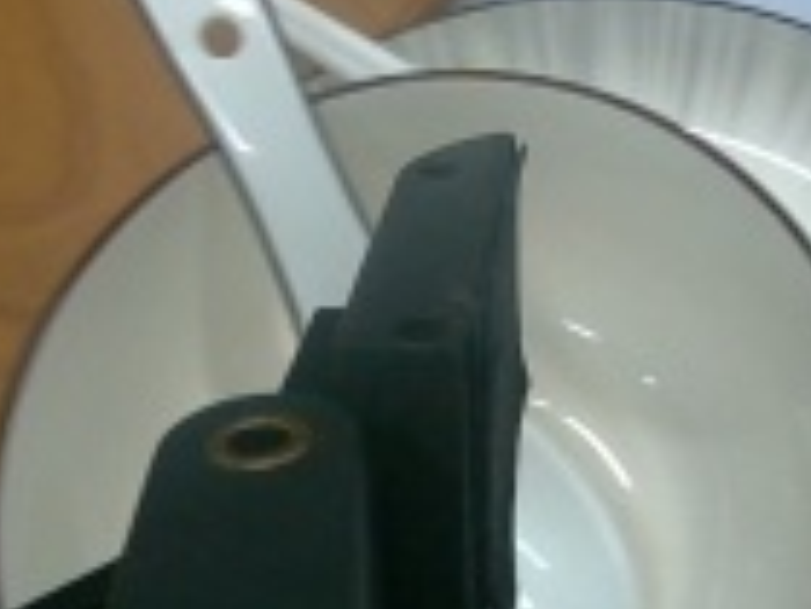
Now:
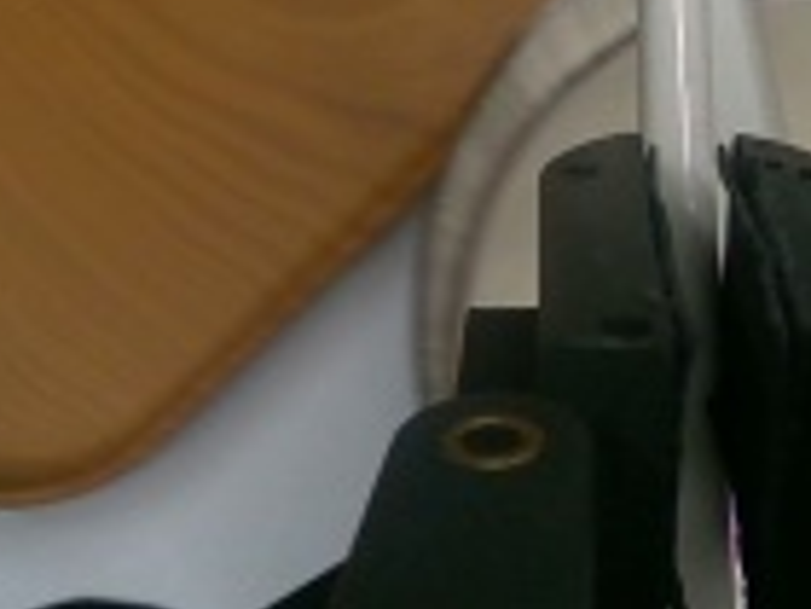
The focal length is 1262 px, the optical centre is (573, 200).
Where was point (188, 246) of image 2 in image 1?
out of view
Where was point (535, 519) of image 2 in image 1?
on the gripper
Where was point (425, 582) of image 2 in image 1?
on the gripper
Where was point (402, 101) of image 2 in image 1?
hidden
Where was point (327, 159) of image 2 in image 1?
[2, 369]
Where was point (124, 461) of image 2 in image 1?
out of view
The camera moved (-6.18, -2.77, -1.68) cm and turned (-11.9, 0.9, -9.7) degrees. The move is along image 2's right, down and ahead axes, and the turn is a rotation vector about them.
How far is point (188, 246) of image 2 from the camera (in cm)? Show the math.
In image 1: out of view, so can't triangulate
Estimated depth ≈ 24.3 cm
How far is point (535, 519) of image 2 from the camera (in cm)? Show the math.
In image 1: it moves with the camera, so can't triangulate
Estimated depth ≈ 6.5 cm
